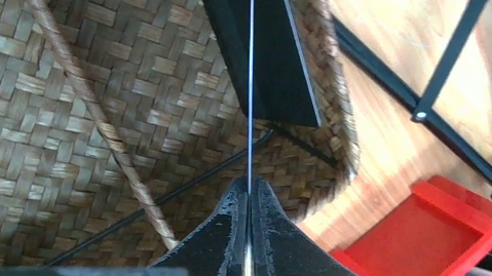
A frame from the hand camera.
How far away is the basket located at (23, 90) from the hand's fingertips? 12.4 cm
